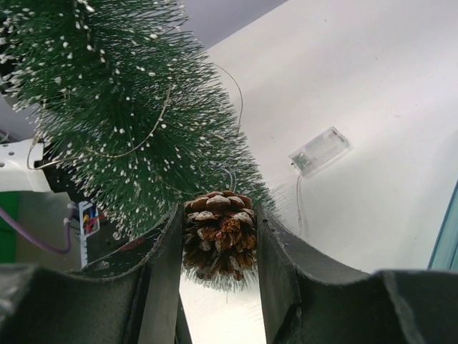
### After img = np.flipud(img), which side of the tree is the pine cone on, left or right?
right

### In this photo, which edge of the pine cone faces toward the tree: right or left?
left

### A scan reads the image's pixels row by row starting from the bottom. Which does it reach first, the tree or the pine cone?
the pine cone

